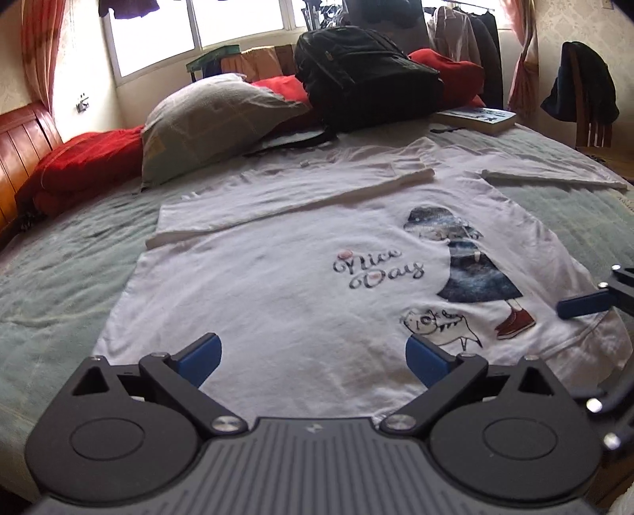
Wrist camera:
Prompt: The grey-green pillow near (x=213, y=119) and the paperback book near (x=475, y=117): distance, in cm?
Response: 69.5 cm.

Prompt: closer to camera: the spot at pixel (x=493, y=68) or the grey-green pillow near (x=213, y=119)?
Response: The grey-green pillow near (x=213, y=119).

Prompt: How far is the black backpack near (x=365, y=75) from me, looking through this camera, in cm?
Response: 56.6 cm.

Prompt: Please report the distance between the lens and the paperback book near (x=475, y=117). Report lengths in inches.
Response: 25.6 in.

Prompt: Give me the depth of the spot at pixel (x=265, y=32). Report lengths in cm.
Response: 184.6 cm.

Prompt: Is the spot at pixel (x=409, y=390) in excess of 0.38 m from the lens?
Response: No.

